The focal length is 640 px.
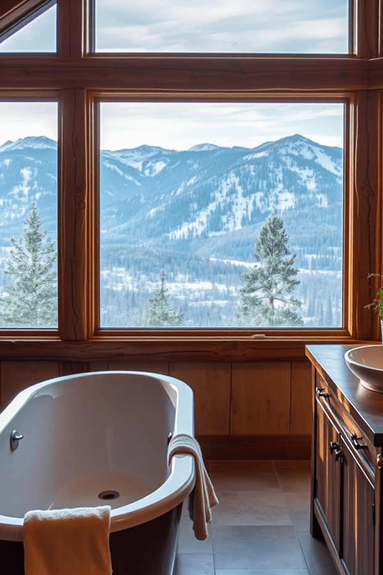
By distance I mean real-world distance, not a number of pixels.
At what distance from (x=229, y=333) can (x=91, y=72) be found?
5.81ft

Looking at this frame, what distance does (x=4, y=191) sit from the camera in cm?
398

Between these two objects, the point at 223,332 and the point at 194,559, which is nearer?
the point at 194,559

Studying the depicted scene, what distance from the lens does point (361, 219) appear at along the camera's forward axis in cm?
379

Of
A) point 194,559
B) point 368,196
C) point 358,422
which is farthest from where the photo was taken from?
point 368,196

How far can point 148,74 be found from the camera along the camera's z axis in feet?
12.4

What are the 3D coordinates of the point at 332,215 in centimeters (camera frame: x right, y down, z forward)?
(88, -44, 392)

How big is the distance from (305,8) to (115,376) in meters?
2.44

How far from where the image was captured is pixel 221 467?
3899 millimetres

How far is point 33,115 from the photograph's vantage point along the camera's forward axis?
12.9ft

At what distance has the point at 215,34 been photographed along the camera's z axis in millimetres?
3810

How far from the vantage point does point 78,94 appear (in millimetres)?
3797

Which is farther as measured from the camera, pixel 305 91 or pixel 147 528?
pixel 305 91

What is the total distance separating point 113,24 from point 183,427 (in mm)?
2483

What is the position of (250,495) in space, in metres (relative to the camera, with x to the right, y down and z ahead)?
(0.32, 1.10, 3.53)

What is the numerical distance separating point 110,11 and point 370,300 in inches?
93.1

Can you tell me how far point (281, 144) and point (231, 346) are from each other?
1277 mm

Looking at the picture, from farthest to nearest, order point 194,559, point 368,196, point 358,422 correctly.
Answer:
point 368,196 → point 194,559 → point 358,422

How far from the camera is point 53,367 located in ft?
13.0

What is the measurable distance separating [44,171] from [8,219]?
369 mm

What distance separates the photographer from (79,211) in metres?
3.86

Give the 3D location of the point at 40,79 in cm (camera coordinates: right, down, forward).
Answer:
(-90, -124, 379)
